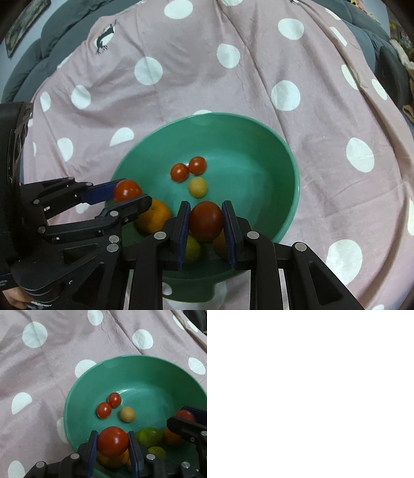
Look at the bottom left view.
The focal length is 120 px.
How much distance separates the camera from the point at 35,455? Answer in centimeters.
approximately 18.1cm

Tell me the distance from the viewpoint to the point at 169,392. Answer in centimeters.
approximately 20.9cm

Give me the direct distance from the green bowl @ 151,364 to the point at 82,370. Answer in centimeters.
approximately 18.9cm

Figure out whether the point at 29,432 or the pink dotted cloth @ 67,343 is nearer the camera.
the point at 29,432

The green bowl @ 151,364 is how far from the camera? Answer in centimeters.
approximately 20.2cm

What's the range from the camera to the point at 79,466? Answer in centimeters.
approximately 6.9cm

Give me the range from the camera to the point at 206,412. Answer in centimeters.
approximately 9.1cm

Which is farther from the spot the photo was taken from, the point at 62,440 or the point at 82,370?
the point at 82,370

